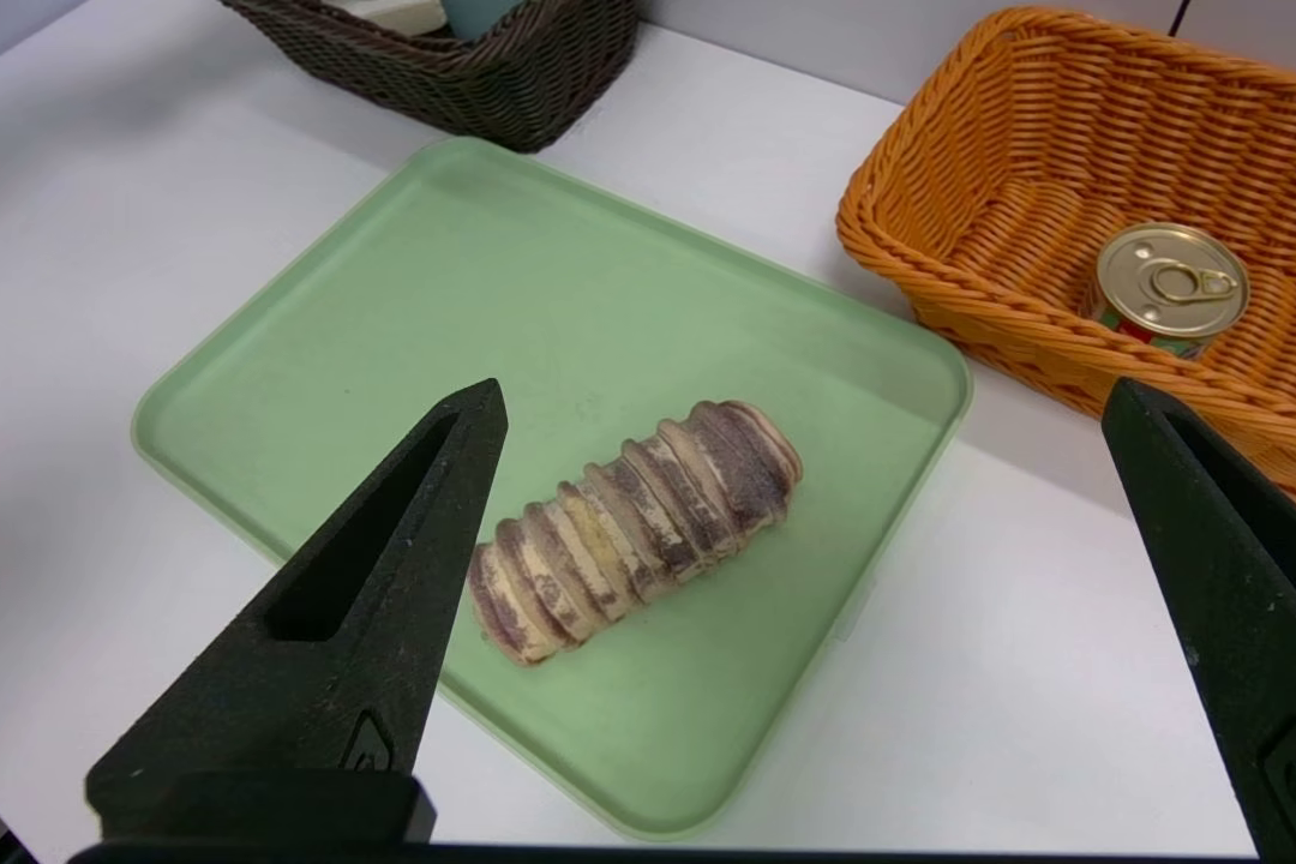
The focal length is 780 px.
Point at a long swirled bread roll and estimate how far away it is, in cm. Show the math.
Position in the image: (661, 511)
Opposite edges: (477, 617), (783, 437)
Apparent span = √((783 - 477)² + (617 - 437)²) = 355 px
Physical span ≈ 14.9 cm
Distance from the camera = focal length · physical span / apparent span = 780 · 14.9 / 355 = 32.7 cm
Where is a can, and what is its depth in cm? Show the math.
Position in the image: (1168, 295)
Opposite edges: (1098, 256), (1241, 314)
Apparent span = √((1241 - 1098)² + (314 - 256)²) = 154 px
Physical span ≈ 6.5 cm
Distance from the camera = focal length · physical span / apparent span = 780 · 6.5 / 154 = 32.9 cm
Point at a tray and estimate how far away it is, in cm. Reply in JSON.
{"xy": [496, 274], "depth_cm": 45.6}
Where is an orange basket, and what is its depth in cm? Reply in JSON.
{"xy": [1083, 127], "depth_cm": 41.4}
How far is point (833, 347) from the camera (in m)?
0.41
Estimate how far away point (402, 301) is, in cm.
45.1
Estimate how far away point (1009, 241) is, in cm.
42.2
